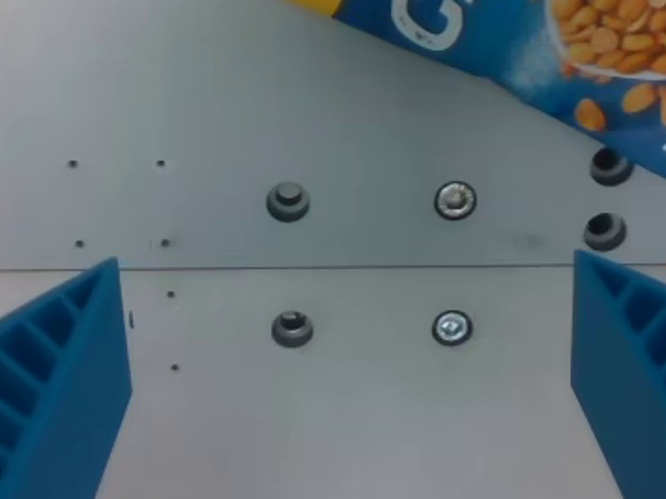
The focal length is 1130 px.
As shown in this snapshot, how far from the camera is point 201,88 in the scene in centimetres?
44.8

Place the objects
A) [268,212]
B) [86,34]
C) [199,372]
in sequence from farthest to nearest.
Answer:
[199,372], [268,212], [86,34]

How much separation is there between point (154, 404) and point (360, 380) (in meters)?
0.09

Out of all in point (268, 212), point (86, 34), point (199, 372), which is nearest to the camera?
point (86, 34)

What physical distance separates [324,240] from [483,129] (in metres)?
0.08

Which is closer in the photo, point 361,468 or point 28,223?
point 28,223

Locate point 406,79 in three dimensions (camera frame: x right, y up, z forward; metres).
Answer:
(0.029, 0.068, 0.448)

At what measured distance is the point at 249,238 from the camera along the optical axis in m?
0.47

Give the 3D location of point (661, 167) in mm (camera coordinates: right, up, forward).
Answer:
(127, 32, 440)

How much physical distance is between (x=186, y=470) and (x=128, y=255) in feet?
0.35

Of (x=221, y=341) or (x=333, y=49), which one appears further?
(x=221, y=341)

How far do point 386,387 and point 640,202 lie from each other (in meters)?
0.14

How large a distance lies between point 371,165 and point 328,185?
0.02 metres

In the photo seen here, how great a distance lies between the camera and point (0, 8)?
0.43 metres

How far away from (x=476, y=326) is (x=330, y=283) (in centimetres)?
6.6

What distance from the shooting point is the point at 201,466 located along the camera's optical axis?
518 mm

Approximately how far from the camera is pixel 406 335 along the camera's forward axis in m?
0.49

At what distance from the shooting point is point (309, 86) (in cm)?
44.8

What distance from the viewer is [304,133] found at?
0.46m

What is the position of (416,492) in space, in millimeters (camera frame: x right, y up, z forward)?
(38, -112, 525)

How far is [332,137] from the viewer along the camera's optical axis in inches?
17.96

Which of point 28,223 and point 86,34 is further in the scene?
point 28,223

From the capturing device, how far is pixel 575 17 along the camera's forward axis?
0.41 meters
